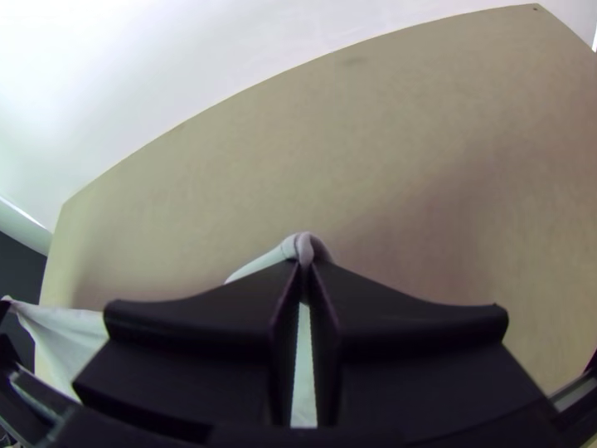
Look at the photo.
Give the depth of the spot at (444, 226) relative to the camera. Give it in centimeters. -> 18.8 cm.
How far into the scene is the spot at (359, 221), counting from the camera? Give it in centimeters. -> 22.2 cm.
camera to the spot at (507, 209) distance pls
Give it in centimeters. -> 16.7 cm.
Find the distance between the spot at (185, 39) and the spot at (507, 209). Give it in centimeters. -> 43.5 cm.
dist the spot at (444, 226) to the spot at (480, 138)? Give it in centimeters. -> 8.6 cm.
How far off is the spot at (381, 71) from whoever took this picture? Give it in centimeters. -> 27.3 cm.
